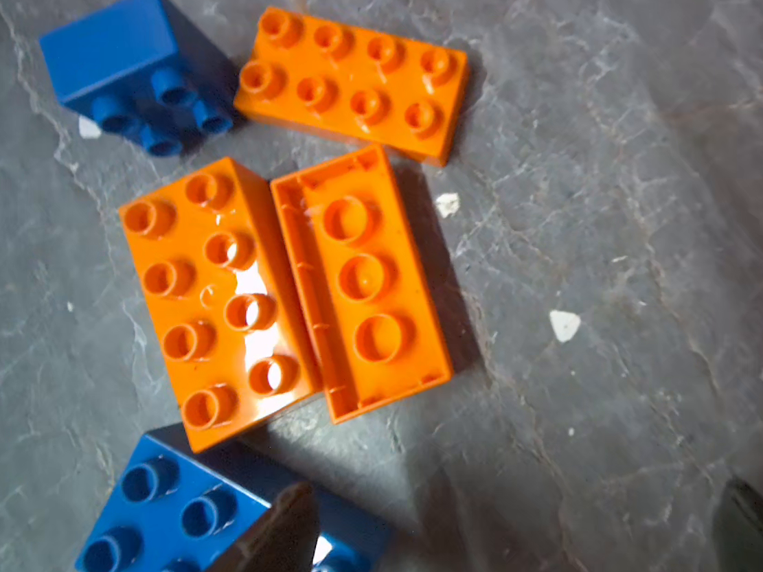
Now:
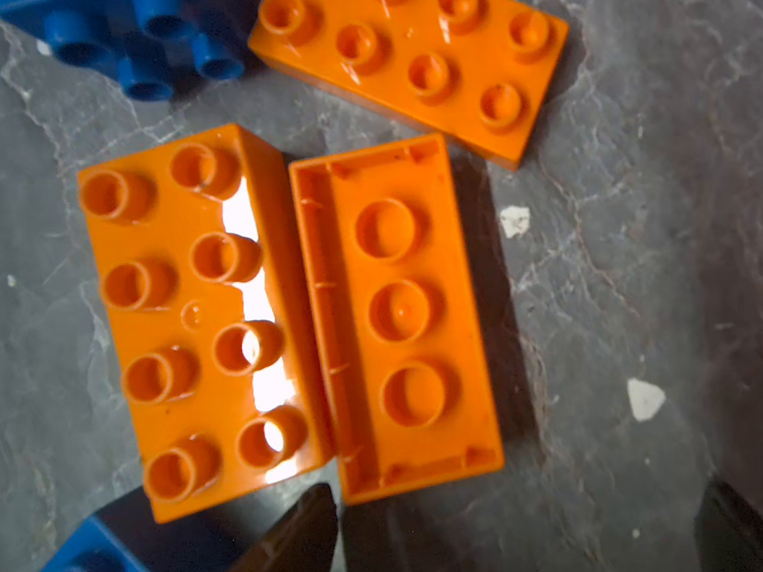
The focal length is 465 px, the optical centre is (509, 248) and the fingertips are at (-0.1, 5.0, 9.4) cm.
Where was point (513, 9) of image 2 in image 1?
[422, 48]
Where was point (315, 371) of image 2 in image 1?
[302, 328]
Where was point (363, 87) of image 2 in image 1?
[321, 121]
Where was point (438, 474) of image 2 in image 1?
[402, 393]
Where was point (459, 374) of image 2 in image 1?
[413, 319]
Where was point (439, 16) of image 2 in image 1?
[371, 62]
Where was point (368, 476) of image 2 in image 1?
[349, 404]
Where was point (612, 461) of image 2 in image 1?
[544, 377]
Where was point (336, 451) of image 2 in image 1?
[323, 385]
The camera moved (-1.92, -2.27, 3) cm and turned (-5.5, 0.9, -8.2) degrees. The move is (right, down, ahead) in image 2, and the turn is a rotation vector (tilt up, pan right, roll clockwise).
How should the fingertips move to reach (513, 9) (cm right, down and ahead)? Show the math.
Match in image 1: (422, 48)
Lens distortion: small
Corrected for the turn = (422, 48) rotated by (5.5, -0.9, 8.2) degrees = (444, -20)
Disparity in x = 444 − 513 = -69 px
Pixels from centre = 444 − 509 = -65 px
Depth = (focal length × move right − pixels from centre × move ahead) ÷ disparity = (465 × (-1.92) − (-65) × 3) ÷ (-69) = (-892.8 − (-195)) ÷ (-69) = -697.8 ÷ (-69) = 10.1 cm
Right of the camera ≈ 0.1 cm
Down from the camera ≈ -4.9 cm
From the fingertips = (right, down, depth) − fingertips = (0.1, -4.9, 10.1) − (-0.1, 5.0, 9.4) = (0.2, -9.9, 0.7) cm
Is that point where the fingertips would close? no
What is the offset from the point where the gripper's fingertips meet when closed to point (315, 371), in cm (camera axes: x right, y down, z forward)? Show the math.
Match in image 1: (302, 328)
Lens distortion: small
Corrected for the turn = (302, 328) rotated by (5.5, -0.9, 8.2) degrees = (289, 253)
Disparity in y = 253 − 371 = -118 px
Pixels from centre = 253 − 248 = 5 px
Depth = (focal length × move down − pixels from centre × move ahead) ÷ disparity = (465 × (-2.27) − 5 × 3) ÷ (-118) = (-1055.55 − 15) ÷ (-118) = -1070.55 ÷ (-118) = 9.1 cm
Right of the camera = (x − centre x) × depth ÷ focal length = (315 − 509) × 9.1 ÷ 465 = -3.8 cm
Down from the camera = (y − centre y) × depth ÷ focal length = (371 − 248) × 9.1 ÷ 465 = 2.4 cm
From the fingertips = (right, down, depth) − fingertips = (-3.8, 2.4, 9.1) − (-0.1, 5.0, 9.4) = (-3.7, -2.6, -0.3) cm
Is that point where the fingertips would close? no
